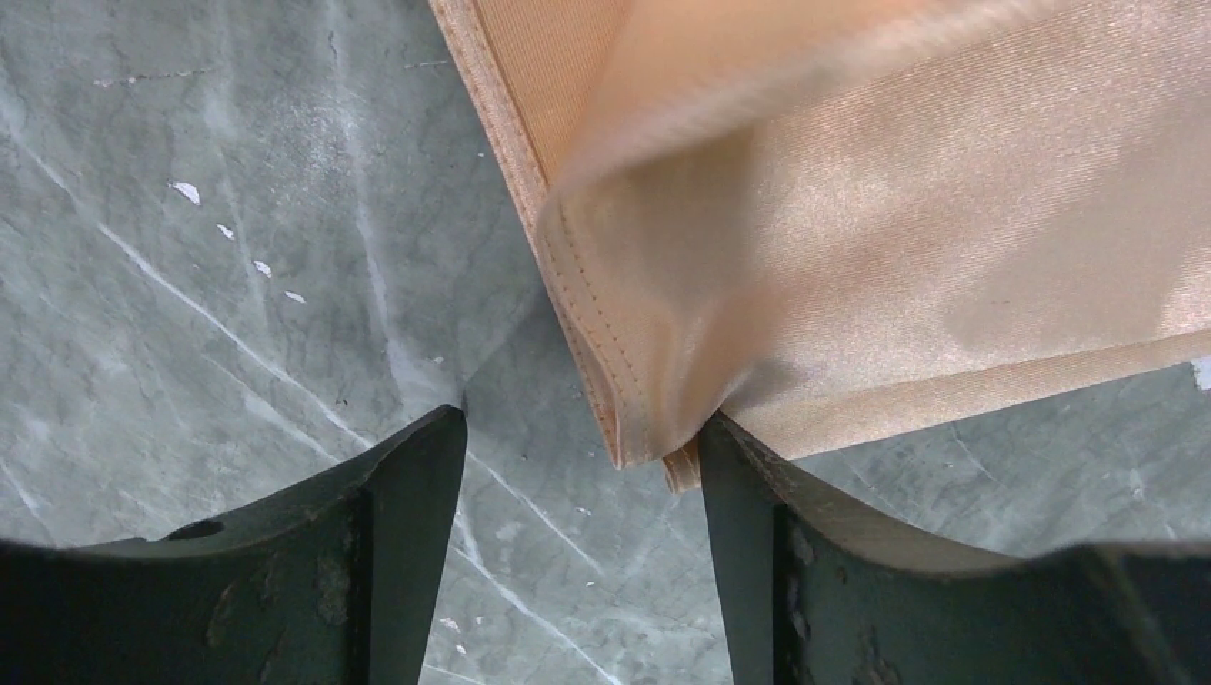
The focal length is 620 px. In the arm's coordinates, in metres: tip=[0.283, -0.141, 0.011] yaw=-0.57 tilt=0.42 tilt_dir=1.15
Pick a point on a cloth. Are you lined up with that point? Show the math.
Cloth: pixel (864, 196)
Spot straight below the gripper: (580, 409)
Error right in the picture ≈ 0.057 m
Error up in the picture ≈ 0.056 m
Picture right, in the arm's axes = (cos(yaw), sin(yaw)) = (cos(-0.57), sin(-0.57)) = (0.842, -0.540)
Picture up, in the arm's axes = (-sin(yaw), cos(yaw)) = (0.540, 0.842)
Move = error right × picture right + error up × picture up = 0.057 × (0.842, -0.540) + 0.056 × (0.540, 0.842) = (0.078, 0.016) m
Target = tip + move = (0.283, -0.141) + (0.078, 0.016) = (0.361, -0.125) m
Distance to move = √(0.078² + 0.016²) = 0.080 m
Lined up (within 0.02 m)? 0.080 ≥ 0.02, so no
